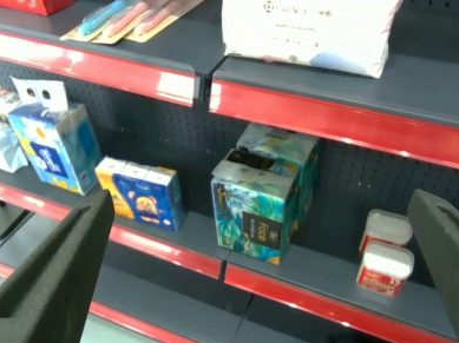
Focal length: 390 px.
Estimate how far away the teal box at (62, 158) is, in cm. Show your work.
True size ≈ 18.0 cm
Edges: (44, 106), (74, 192)
Size in the image = √((74 − 44)² + (192 − 106)²) = 91 px
Distance from the camera = focal length × true size ÷ size in the image = 390 × 18.0 ÷ 91 = 77.1 cm
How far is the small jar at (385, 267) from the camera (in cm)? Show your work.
True size ≈ 8.9 cm
Edges: (379, 293), (392, 245)
Size in the image = √((392 − 379)² + (293 − 245)²) = 50 px
Distance from the camera = focal length × true size ÷ size in the image = 390 × 8.9 ÷ 50 = 69.4 cm
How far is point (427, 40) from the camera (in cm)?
51.6
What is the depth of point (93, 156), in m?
0.831
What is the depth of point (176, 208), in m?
0.756
